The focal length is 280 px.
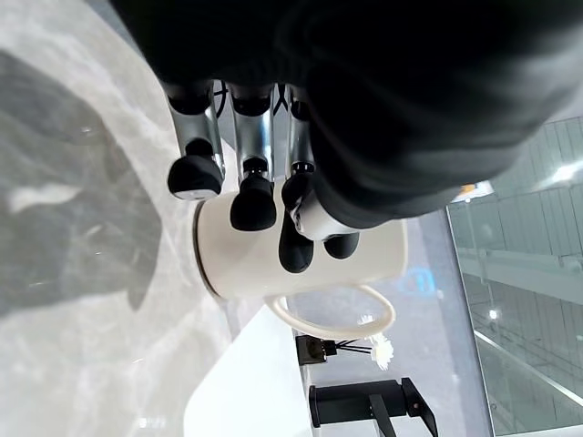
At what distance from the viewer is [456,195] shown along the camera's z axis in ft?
0.218

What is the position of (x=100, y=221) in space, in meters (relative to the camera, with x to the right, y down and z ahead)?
(-0.074, -0.005, 0.109)

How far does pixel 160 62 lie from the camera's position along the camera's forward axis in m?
0.071

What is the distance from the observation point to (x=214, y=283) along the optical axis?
19.1 cm

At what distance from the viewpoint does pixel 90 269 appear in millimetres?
101

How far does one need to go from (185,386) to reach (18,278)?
100 millimetres

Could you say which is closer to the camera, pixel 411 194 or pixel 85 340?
pixel 411 194

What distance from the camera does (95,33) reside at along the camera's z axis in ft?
0.407

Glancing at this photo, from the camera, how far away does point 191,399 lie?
155 mm

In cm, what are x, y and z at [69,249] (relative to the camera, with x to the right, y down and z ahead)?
(-7.4, 0.5, 9.4)

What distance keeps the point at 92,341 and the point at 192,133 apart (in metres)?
0.089

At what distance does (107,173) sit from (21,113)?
3.4cm

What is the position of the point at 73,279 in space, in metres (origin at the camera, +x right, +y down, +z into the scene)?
(-0.073, 0.015, 0.094)

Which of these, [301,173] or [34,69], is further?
[301,173]

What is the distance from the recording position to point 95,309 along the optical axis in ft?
0.330

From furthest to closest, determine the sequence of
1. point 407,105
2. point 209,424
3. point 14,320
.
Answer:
point 209,424, point 14,320, point 407,105

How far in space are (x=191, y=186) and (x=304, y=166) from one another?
2.05 inches

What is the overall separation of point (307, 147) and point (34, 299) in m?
0.111

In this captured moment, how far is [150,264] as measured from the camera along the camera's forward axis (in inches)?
5.37

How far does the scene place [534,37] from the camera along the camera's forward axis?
3.3 cm

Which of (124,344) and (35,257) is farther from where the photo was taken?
(124,344)

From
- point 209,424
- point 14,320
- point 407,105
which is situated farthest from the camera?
point 209,424

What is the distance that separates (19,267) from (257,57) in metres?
0.086
